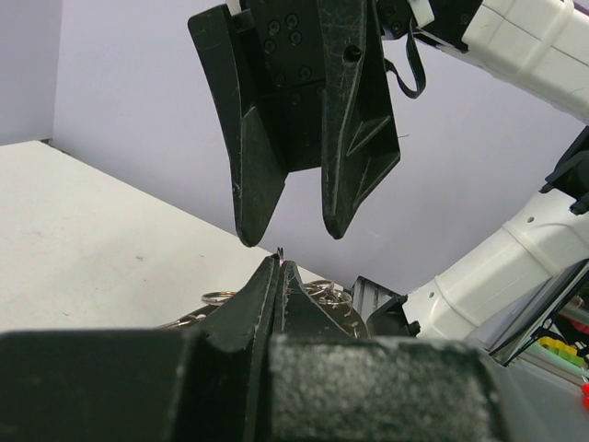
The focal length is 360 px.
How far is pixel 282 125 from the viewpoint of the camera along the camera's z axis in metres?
0.212

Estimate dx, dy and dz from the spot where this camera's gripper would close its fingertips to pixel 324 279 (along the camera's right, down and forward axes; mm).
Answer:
(67, 88, 554)

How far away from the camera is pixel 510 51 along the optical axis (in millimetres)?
251

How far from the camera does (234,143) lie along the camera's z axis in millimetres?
178

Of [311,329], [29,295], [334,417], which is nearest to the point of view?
[334,417]

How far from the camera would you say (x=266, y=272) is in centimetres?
12.5

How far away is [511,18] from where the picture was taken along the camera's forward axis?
24.0 cm

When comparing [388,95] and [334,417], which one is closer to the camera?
[334,417]

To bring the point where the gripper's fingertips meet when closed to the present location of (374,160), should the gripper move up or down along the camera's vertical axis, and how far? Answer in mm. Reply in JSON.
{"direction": "up", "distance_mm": 53}

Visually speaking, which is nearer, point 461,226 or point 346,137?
point 346,137

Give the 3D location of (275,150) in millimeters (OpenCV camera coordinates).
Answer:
(-10, -44, 213)

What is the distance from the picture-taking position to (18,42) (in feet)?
2.092

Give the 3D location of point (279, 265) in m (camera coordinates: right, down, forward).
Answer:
(-0.005, 0.015, 0.134)

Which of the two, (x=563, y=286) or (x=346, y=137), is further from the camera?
(x=563, y=286)

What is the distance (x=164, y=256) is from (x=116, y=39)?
0.441 m

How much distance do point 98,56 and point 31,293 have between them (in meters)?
0.503

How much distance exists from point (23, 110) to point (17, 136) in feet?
0.176

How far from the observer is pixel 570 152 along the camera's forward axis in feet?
1.152

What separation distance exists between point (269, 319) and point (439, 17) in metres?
0.240

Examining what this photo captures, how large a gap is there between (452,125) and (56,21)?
0.757 m

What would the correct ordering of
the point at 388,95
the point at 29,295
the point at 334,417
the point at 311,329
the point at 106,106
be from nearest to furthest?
1. the point at 334,417
2. the point at 311,329
3. the point at 388,95
4. the point at 29,295
5. the point at 106,106

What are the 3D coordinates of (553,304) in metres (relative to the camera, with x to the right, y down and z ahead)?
(0.446, 0.135, 0.611)

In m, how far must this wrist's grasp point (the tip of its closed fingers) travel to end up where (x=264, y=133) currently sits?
0.085

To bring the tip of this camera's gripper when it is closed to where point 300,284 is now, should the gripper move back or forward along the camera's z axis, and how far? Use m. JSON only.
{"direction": "back", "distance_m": 0.036}

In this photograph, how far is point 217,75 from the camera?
0.185m

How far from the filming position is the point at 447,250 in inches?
26.77

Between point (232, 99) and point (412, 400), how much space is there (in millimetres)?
176
